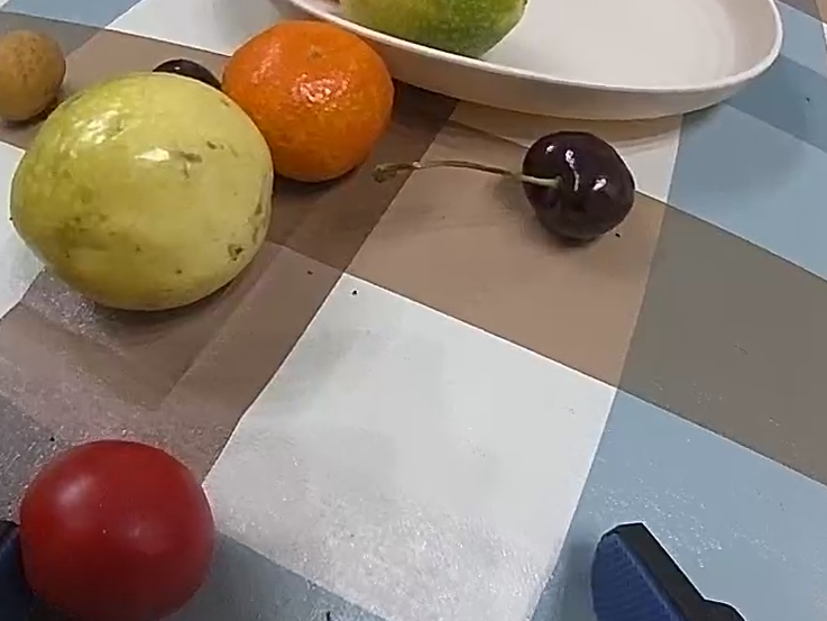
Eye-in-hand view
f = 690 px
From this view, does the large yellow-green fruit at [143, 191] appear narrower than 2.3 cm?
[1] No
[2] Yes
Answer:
1
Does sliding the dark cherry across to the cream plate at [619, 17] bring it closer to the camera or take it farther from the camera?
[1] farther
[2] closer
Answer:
1
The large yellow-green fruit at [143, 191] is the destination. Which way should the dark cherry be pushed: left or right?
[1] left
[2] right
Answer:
1
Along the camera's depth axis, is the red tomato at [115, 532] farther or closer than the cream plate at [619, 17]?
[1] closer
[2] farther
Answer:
1
